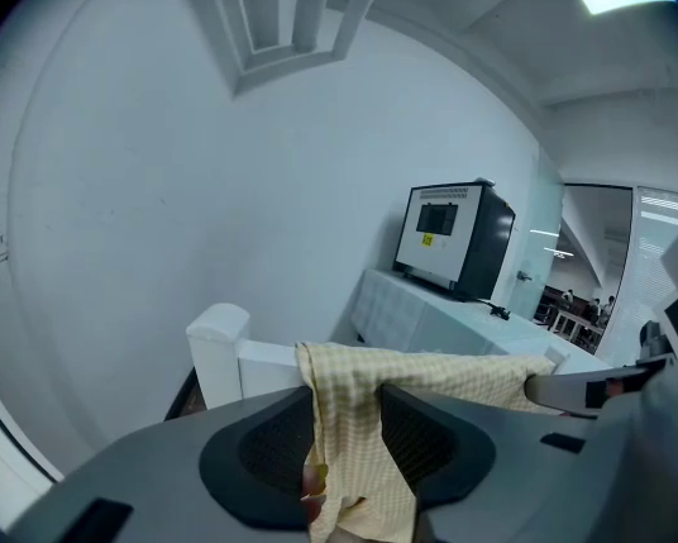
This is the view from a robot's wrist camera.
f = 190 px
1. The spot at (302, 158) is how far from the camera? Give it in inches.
The distance from the camera to the spot at (302, 158) is 38 in.
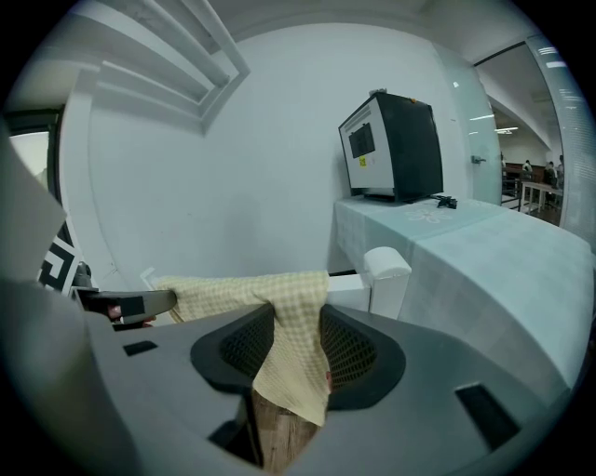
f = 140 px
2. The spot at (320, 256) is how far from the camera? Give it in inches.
The distance from the camera to the spot at (320, 256) is 48 in.
